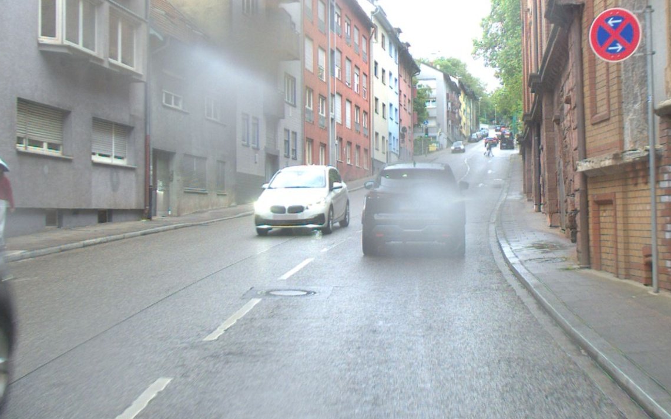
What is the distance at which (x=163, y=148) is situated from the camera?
3120 centimetres

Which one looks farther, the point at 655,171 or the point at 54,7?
the point at 54,7

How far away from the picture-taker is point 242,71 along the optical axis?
124ft

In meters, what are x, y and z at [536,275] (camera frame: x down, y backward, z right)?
(0.86, -12.83, 2.73)

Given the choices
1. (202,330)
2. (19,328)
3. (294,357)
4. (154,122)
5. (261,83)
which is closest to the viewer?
(19,328)

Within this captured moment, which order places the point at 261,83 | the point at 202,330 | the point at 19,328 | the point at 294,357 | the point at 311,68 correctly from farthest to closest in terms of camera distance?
1. the point at 311,68
2. the point at 261,83
3. the point at 202,330
4. the point at 294,357
5. the point at 19,328

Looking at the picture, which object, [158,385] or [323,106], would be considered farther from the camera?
[323,106]

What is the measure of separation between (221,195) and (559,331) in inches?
1131

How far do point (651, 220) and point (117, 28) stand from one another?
68.8 ft

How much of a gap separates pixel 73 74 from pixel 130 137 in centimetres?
428

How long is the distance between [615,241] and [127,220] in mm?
18959

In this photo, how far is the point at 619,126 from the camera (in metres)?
11.3

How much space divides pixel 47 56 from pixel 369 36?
5207 cm

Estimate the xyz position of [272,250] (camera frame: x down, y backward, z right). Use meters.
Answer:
(0.74, -18.14, -1.19)

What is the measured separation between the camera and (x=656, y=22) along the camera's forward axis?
11293mm

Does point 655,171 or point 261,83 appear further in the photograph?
point 261,83

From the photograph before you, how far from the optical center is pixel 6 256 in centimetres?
590

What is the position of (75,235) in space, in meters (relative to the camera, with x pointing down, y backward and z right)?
(0.58, -23.16, -6.19)

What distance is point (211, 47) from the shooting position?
36.8 metres

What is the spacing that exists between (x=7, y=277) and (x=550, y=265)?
31.4 feet

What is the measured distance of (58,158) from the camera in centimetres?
2421

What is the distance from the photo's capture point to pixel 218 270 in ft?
48.0

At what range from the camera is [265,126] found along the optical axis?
4370 centimetres
